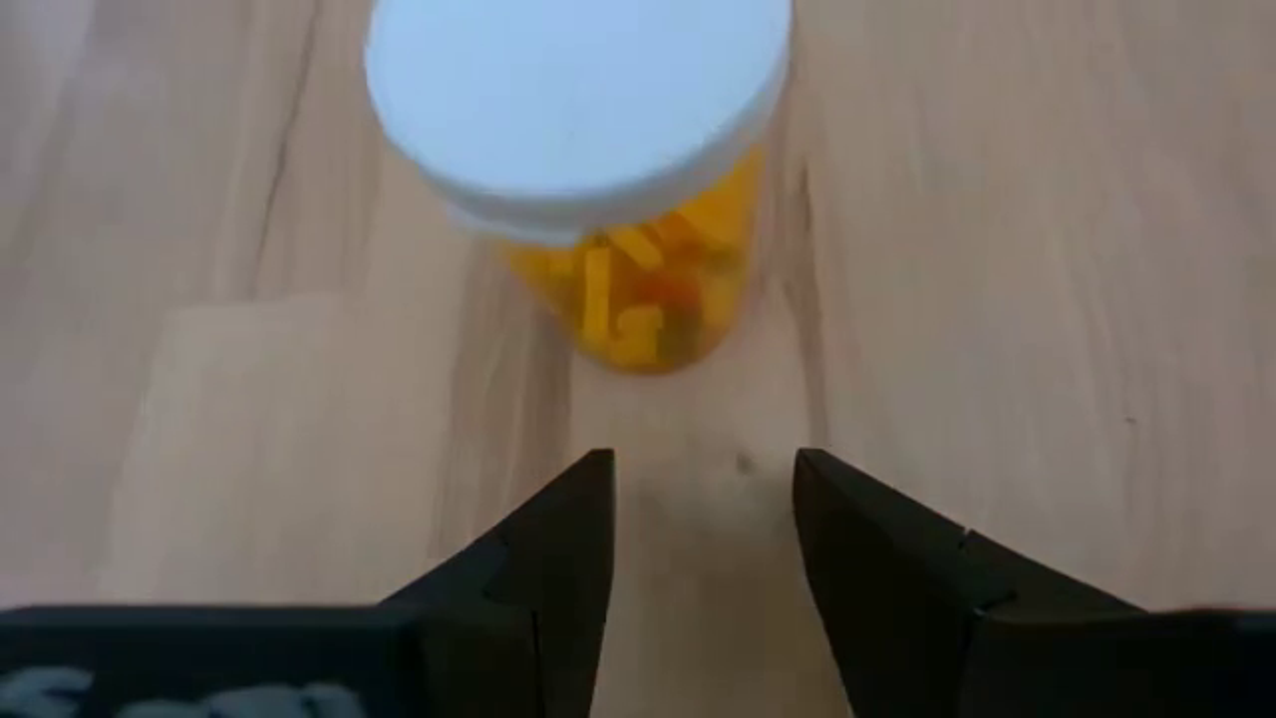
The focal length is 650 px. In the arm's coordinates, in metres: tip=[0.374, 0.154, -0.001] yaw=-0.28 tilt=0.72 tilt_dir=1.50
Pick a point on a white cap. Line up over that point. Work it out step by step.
White cap: at (573, 110)
Going straight down, the gripper lands at: (707, 480)
Gap right in the image ~ -0.008 m
Gap up in the image ~ 0.027 m
Image right, in the arm's axes = (cos(yaw), sin(yaw)) = (cos(-0.28), sin(-0.28)) = (0.961, -0.276)
Image up, in the arm's axes = (-sin(yaw), cos(yaw)) = (0.276, 0.961)
Move = gap right * image right + gap up * image up = -0.008 * (0.961, -0.276) + 0.027 * (0.276, 0.961) = (0.000, 0.028) m
Target = tip + move = (0.374, 0.154) + (0.000, 0.028) = (0.374, 0.182) m
Distance to move = sqrt(0.000**2 + 0.028**2) = 0.028 m
Lined up already (within 0.02 m)? 0.028 >= 0.02, so no
